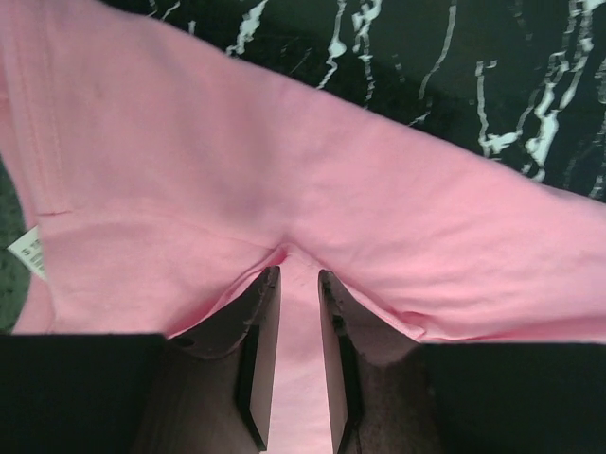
[request] Which one is more in the foreground, the surface at (204, 195) or the surface at (490, 138)?
[reply] The nearer one is the surface at (204, 195).
[request] Find the distance between the surface at (291, 111) and the camera.
[reply] Somewhere near 17.0 centimetres.
[request] checking depth order, the surface at (384, 220) or the surface at (239, 304) nearer the camera?
[reply] It's the surface at (239, 304).
